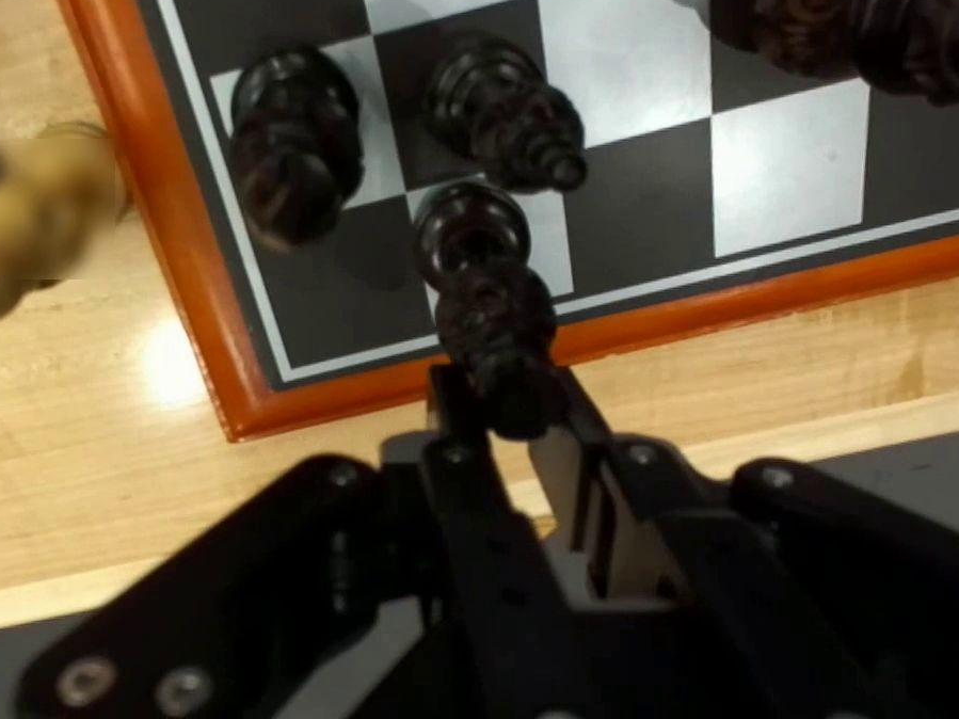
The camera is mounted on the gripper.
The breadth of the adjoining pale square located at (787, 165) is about 39 millimetres.
